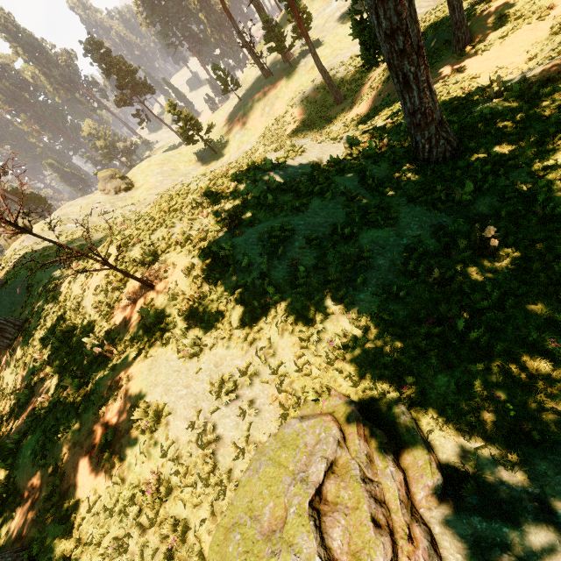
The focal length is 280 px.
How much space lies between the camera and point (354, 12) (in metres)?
15.8

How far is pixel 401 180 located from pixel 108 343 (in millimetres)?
11427

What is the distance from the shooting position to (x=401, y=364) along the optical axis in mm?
5781

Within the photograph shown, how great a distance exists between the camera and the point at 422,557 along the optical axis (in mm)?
3418

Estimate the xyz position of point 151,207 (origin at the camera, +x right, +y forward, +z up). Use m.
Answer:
(-12.59, 27.31, 7.13)

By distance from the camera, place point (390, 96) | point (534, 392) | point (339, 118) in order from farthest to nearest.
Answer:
point (339, 118)
point (390, 96)
point (534, 392)

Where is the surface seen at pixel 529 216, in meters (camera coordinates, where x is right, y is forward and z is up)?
(6.07, 6.85, 1.55)

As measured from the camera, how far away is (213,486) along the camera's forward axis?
5383 mm

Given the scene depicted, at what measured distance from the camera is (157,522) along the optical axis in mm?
5312

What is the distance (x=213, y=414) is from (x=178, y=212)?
9.20 metres

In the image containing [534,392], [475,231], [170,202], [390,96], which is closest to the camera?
[534,392]

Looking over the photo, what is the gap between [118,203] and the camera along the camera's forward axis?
117ft

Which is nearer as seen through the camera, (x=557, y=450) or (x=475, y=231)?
(x=557, y=450)

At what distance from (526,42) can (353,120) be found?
37.6 ft

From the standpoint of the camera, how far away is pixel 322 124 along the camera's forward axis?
1105 inches

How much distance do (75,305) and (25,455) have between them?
18.1 ft

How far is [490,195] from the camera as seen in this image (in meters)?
7.71

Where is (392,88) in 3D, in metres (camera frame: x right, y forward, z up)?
(7.66, 19.23, 13.13)

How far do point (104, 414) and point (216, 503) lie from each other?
4.36 meters

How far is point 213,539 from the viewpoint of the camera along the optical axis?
426 cm

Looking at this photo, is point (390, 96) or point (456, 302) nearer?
point (456, 302)

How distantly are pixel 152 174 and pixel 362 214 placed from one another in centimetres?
4008

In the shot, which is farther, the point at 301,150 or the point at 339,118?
the point at 339,118
